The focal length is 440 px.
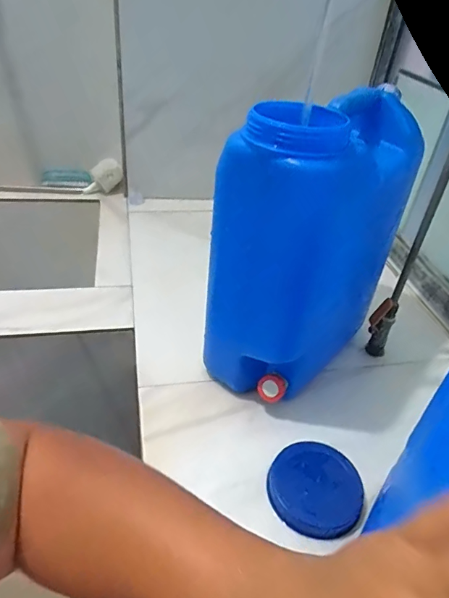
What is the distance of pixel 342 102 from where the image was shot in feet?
1.780

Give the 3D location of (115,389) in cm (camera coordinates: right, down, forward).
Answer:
(-21.3, 17.7, 85.3)

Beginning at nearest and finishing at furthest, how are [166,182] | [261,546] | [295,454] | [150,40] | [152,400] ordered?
[261,546] → [295,454] → [152,400] → [150,40] → [166,182]

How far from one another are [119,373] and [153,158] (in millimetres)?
661

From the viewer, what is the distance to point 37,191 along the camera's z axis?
117.8cm

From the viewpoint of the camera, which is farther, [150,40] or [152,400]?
[150,40]

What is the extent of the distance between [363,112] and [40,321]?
64.4 cm

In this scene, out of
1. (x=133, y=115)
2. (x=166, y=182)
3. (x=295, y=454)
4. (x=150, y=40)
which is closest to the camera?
(x=295, y=454)

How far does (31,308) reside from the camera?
2.717 ft

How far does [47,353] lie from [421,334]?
0.717m

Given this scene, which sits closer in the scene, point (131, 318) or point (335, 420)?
point (335, 420)

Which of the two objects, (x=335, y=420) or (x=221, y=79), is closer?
(x=335, y=420)

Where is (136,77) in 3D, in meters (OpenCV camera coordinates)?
(-0.209, -0.527, 1.038)

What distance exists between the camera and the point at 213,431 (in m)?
0.634

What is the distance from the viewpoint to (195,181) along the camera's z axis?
1.323 metres

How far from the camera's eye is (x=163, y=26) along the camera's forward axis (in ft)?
3.243

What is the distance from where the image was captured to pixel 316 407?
0.695 metres

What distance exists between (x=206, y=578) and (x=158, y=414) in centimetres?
44.7

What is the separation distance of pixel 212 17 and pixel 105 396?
0.912 metres

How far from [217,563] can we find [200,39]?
1140 millimetres

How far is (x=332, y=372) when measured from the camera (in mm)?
758

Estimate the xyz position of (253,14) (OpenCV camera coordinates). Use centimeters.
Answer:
(7.3, -71.2, 109.6)

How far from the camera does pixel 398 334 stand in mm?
860
